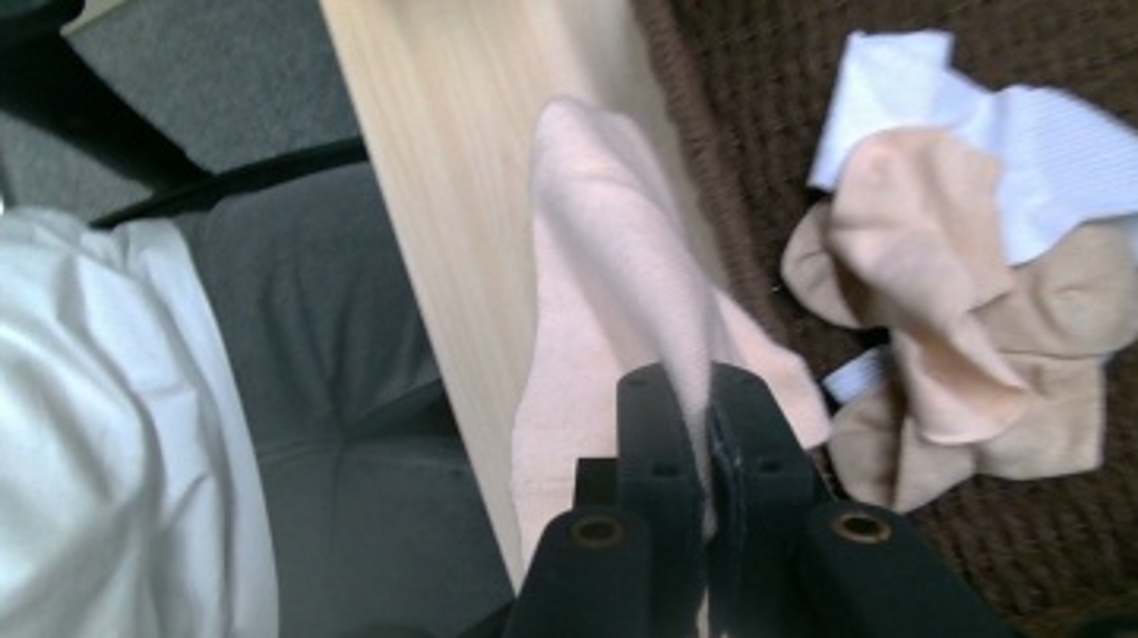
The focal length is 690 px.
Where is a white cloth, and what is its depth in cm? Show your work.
Position in the image: (1089, 172)
Edge pixels: (1002, 239), (1060, 92)
Apparent span = √((1060 - 1002)² + (239 - 92)²) = 158 px
True span ≈ 7.4 cm
Depth = focal length × true span / apparent span = 690 × 7.4 / 158 = 32.3 cm
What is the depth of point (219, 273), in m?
0.454
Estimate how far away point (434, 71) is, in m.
0.375
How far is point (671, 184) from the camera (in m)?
0.357
